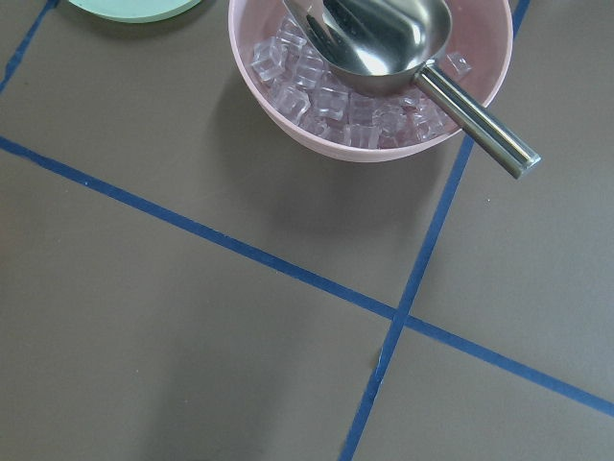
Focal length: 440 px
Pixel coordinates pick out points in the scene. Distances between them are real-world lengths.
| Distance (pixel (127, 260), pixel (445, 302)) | 10.5 in |
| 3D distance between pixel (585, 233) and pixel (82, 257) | 16.9 in |
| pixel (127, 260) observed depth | 14.5 in |
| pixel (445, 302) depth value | 14.6 in |
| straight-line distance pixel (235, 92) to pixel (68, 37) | 6.3 in |
